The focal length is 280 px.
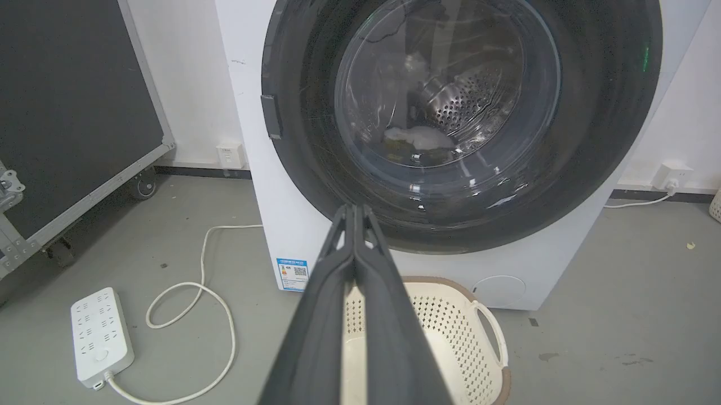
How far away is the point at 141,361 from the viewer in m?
0.565

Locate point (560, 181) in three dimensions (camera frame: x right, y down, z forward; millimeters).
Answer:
(294, -50, 398)

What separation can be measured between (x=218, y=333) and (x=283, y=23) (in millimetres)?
632

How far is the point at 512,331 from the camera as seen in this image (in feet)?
2.127

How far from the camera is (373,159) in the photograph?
19.08 inches

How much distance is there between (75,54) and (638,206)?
6.417 ft

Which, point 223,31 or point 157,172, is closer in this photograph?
point 223,31

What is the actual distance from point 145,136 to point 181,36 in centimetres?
38.1

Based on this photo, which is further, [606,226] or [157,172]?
[157,172]

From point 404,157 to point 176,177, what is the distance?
3.757 ft

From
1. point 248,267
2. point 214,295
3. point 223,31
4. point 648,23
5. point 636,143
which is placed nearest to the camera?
point 648,23

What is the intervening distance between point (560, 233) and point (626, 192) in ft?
2.816

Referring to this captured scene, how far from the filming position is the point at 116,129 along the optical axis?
0.851 m

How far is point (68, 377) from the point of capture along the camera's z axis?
52.7 cm

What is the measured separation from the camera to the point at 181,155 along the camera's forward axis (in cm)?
117.4

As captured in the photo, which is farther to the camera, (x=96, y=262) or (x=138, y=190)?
(x=138, y=190)

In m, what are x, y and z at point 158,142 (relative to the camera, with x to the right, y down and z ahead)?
(-0.811, -0.295, 1.060)

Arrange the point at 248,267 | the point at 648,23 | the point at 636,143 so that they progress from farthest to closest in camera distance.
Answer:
the point at 248,267 > the point at 636,143 > the point at 648,23

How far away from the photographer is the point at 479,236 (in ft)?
1.519

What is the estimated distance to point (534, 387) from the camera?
0.549 meters

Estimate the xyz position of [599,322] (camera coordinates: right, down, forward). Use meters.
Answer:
(0.597, 0.269, 0.662)

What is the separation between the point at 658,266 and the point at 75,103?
1771mm

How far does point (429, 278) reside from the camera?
1.863ft
